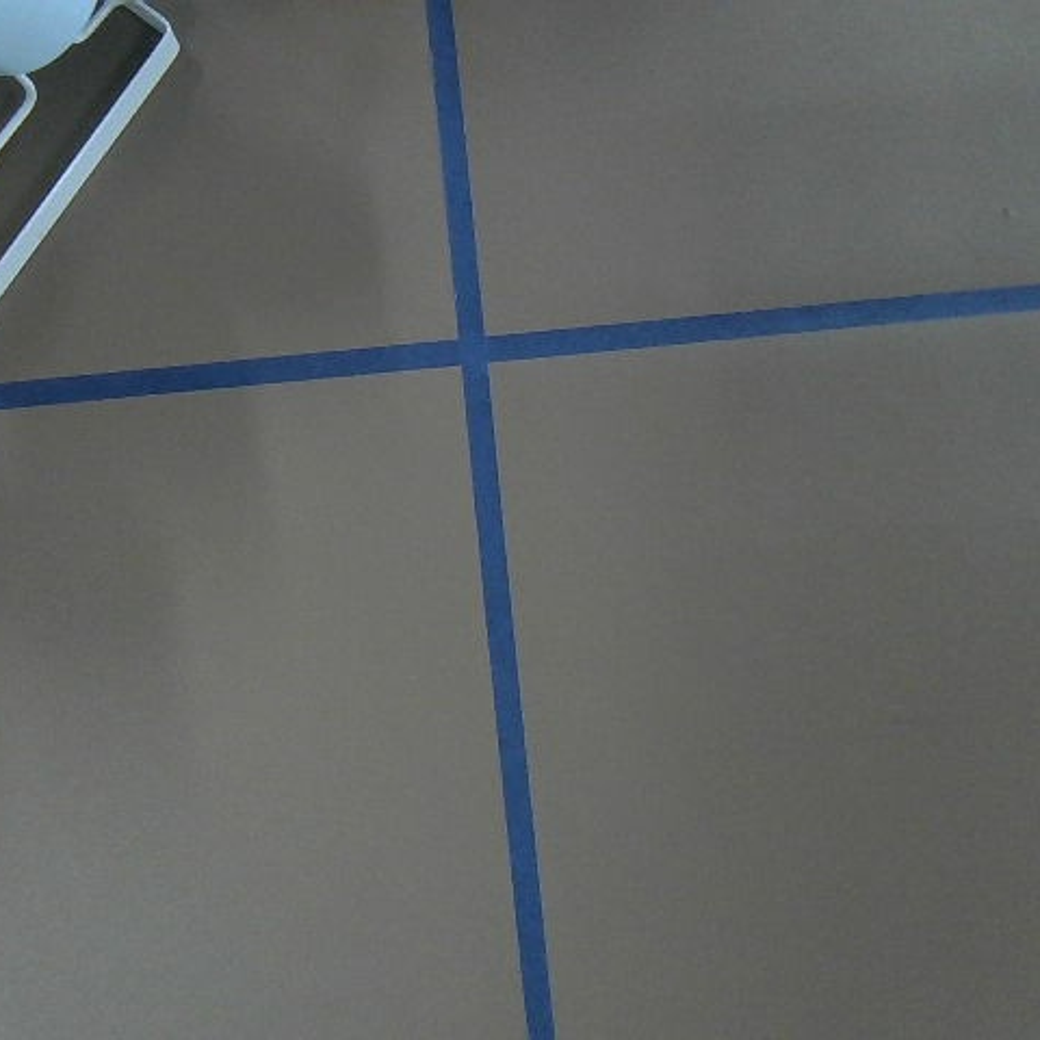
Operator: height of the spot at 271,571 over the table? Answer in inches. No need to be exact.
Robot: Roughly 0 inches
